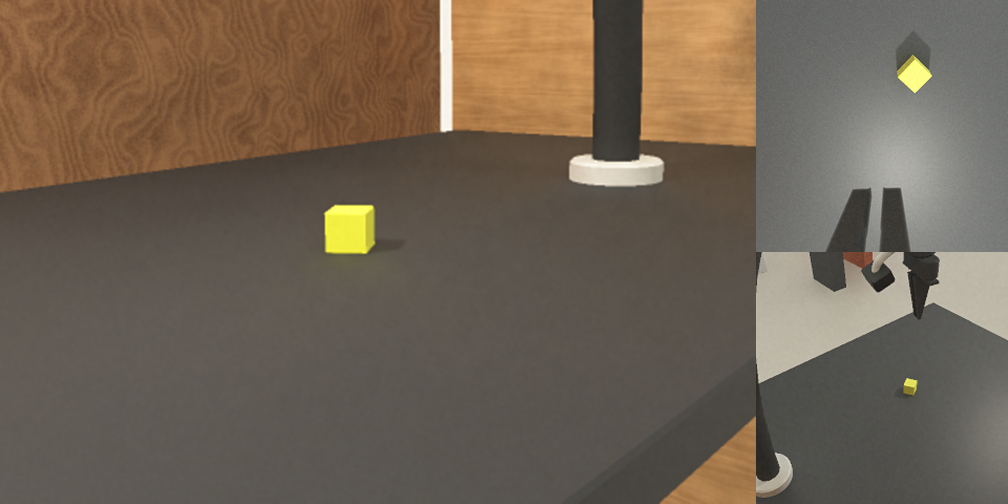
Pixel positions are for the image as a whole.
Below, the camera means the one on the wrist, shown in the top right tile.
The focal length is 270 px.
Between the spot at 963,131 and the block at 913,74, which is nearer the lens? The block at 913,74 is in front.
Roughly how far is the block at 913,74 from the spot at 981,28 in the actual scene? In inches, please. Roughly 3.7 in in a straight line.
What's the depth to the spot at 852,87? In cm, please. I'd estimate 33.8 cm.
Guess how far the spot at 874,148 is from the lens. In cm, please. About 37.5 cm from the camera.
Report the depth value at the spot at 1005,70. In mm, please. 325 mm or so.
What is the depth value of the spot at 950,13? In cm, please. Roughly 29.8 cm from the viewpoint.
